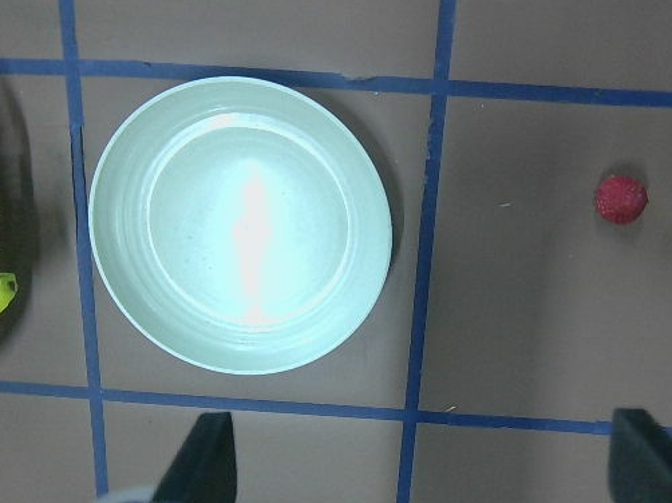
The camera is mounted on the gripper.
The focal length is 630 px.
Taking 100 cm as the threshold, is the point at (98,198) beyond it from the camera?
no
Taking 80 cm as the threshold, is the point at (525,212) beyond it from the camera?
no
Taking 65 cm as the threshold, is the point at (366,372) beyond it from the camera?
no
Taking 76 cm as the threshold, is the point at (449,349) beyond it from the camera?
no
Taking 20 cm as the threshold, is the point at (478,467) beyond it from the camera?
yes
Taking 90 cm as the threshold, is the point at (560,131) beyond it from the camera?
no
